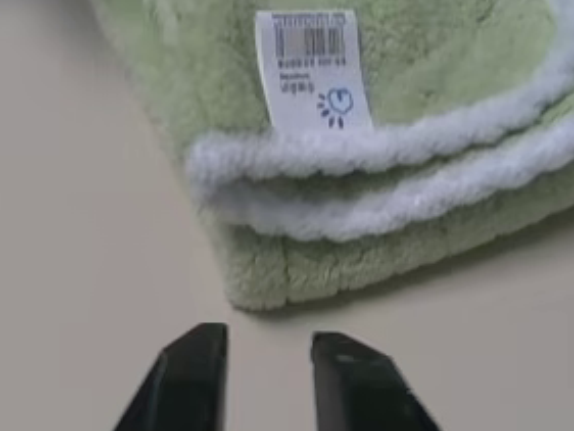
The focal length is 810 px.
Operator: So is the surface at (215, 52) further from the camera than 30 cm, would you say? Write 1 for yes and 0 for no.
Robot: 0
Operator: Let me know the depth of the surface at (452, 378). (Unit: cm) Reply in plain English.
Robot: It's about 18 cm away.
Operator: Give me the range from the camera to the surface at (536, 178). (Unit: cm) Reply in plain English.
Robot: It's 20 cm away.
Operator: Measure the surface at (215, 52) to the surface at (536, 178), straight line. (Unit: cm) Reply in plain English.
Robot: Straight line: 8 cm.
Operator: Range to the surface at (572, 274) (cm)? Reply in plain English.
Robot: I'd estimate 20 cm.
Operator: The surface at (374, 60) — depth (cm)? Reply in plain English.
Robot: Depth: 20 cm.
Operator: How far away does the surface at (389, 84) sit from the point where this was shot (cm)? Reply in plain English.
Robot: The camera is 20 cm from the surface at (389, 84).
